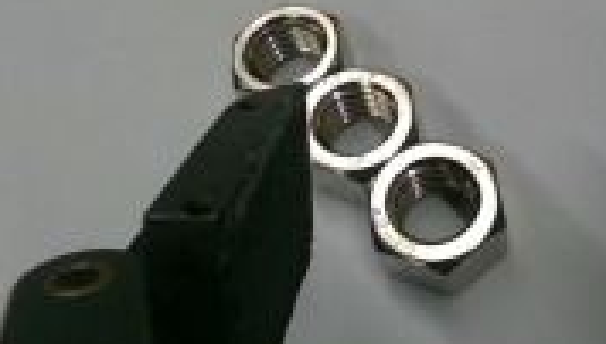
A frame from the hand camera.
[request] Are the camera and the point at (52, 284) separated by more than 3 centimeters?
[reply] Yes.
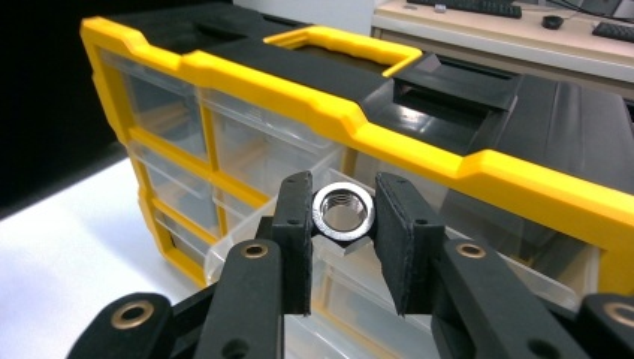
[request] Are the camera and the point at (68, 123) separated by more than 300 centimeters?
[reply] No.
